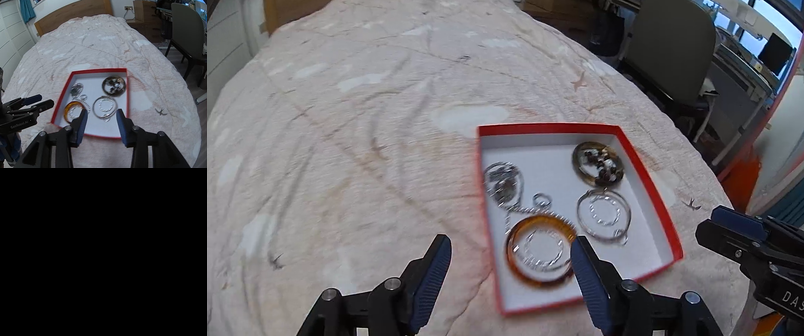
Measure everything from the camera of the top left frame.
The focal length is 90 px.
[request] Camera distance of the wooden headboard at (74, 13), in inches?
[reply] 47.2 inches
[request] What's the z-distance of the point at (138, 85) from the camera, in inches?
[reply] 10.0 inches
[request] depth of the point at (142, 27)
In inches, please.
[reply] 47.4 inches
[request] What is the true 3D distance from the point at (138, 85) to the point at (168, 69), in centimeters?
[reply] 14.3 centimeters
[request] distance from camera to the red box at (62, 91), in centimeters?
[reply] 27.5 centimeters
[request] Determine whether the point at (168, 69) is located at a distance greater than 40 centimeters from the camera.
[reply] no
